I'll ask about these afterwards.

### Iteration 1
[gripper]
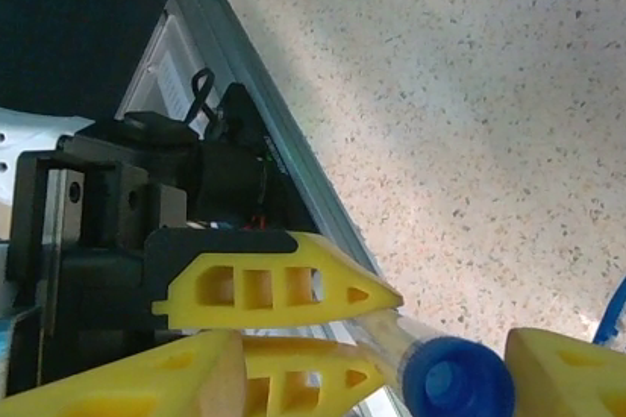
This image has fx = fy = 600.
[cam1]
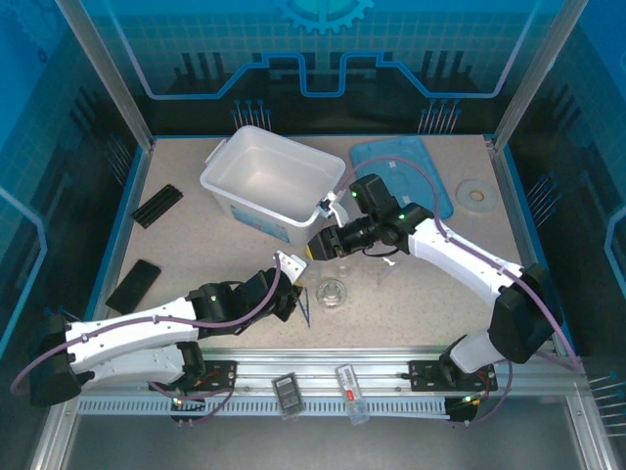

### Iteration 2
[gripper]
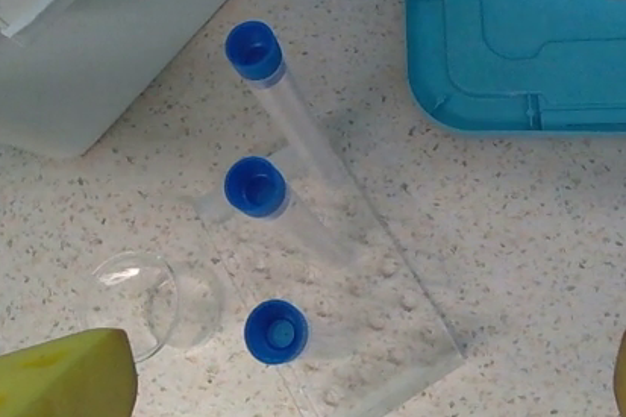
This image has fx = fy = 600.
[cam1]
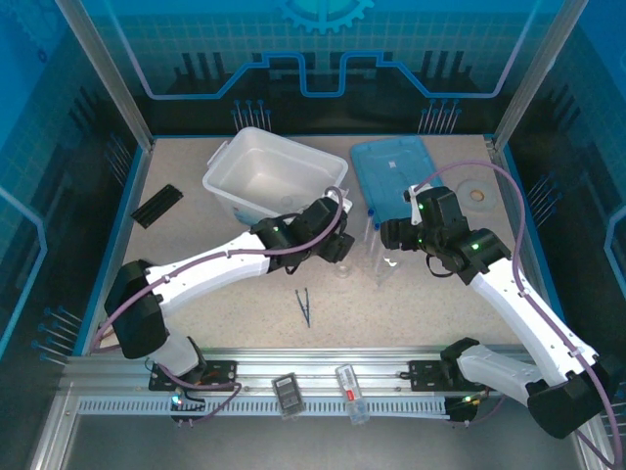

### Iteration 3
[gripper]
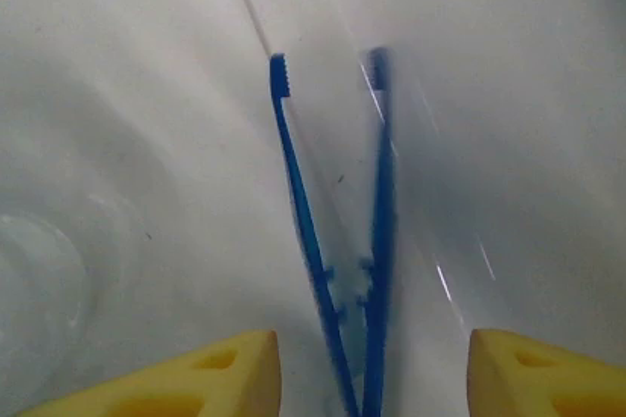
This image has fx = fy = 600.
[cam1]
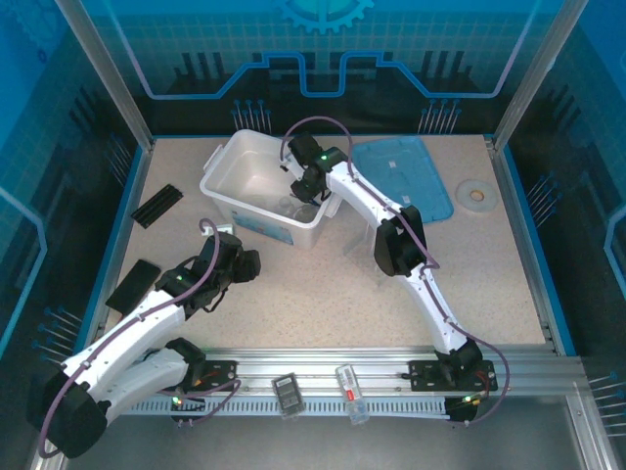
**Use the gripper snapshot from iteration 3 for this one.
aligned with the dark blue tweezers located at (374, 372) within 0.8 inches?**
no

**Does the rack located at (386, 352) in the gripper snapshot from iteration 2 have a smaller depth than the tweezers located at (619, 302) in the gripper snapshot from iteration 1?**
no

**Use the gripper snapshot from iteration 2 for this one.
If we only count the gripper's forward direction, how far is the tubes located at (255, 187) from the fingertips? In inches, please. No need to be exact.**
3 inches

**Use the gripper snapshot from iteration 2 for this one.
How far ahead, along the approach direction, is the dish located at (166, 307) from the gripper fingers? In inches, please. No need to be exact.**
7 inches

